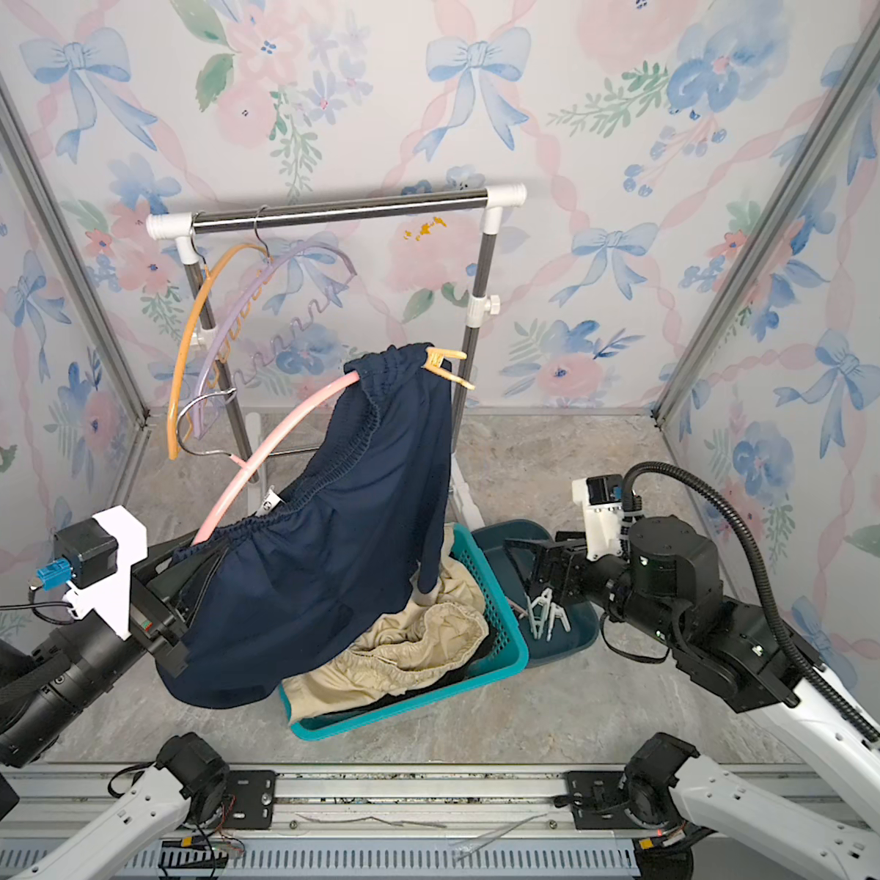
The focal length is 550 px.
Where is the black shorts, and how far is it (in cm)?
(486, 652), 81.5 cm
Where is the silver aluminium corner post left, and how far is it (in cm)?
(78, 270), 97.3 cm
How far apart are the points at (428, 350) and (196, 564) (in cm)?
28.3
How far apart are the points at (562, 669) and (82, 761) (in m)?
0.74
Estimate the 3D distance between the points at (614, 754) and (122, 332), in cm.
114.5
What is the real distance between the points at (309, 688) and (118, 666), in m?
0.37
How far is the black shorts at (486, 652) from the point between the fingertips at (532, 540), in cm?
21.9
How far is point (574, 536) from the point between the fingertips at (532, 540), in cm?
5.3
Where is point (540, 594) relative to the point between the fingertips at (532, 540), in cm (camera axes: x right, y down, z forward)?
-1.5, 5.0, -7.8
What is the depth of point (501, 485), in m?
1.11
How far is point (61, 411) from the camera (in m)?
0.98
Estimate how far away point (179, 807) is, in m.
0.62
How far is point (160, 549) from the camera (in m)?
0.43
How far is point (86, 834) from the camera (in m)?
0.57
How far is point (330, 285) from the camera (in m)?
1.03
